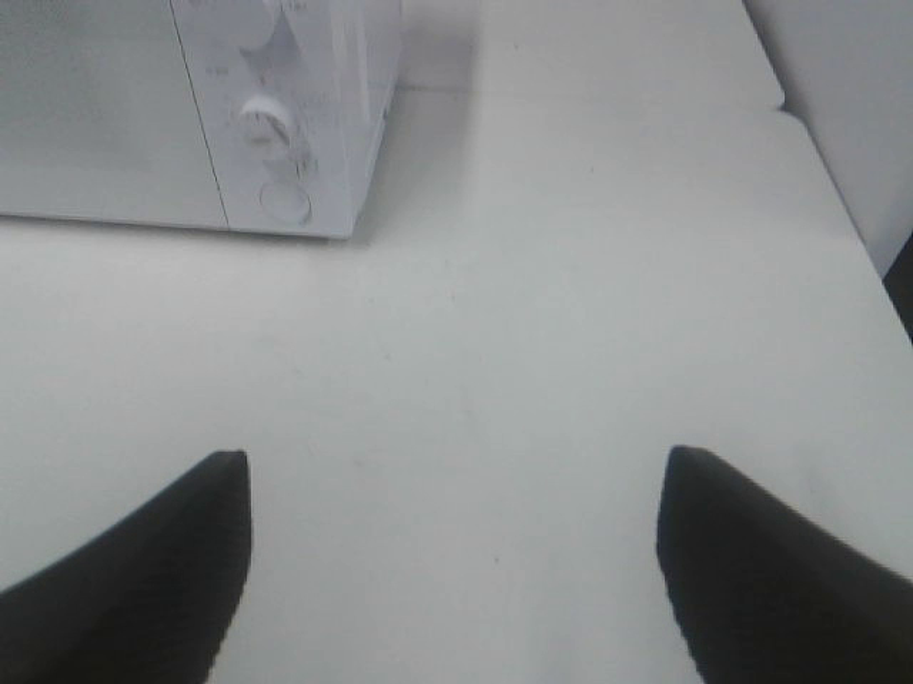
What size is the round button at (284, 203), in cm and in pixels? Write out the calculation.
Real size ≈ 3.6 cm
Edges: (260, 203), (310, 203)
Size in the image = 310 − 260 = 50 px
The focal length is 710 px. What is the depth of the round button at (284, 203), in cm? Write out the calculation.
Depth = focal length × real size ÷ size in the image = 710 × 3.6 ÷ 50 = 51.1 cm
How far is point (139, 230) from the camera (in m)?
0.559
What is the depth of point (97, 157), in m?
0.498
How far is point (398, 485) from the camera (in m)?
0.414
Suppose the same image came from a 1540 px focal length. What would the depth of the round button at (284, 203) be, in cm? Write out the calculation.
Depth = focal length × real size ÷ size in the image = 1540 × 3.6 ÷ 50 = 110.9 cm
